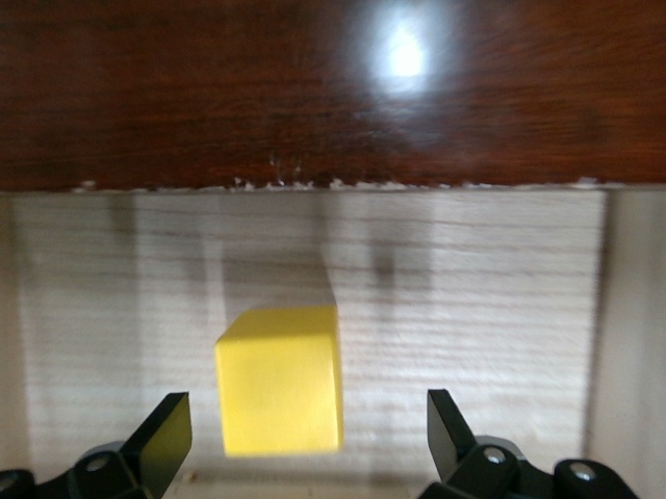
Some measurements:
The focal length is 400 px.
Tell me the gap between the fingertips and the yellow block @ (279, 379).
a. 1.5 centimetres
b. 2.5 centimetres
b

